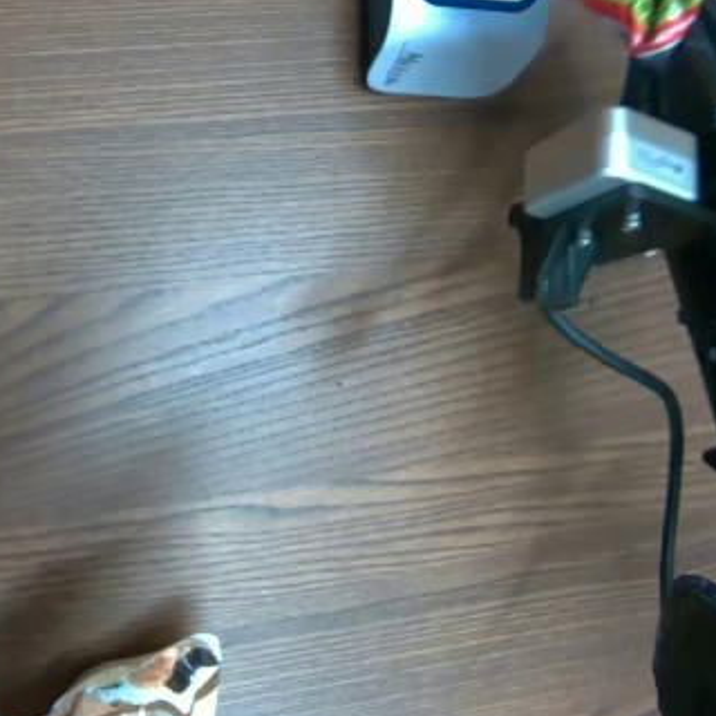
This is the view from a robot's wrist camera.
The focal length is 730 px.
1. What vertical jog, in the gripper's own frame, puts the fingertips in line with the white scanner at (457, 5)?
The up/down offset of the white scanner at (457, 5) from the tool axis, in gripper coordinates, is 7.2 cm up.
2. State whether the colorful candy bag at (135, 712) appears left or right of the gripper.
Easy: left.
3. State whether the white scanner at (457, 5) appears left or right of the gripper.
Easy: right.
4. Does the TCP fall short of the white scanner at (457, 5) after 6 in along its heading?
Yes
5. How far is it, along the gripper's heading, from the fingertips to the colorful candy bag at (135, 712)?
16.1 cm in the pointing direction.
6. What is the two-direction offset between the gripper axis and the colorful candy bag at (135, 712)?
It's 6.1 cm to the left and 22.7 cm down.
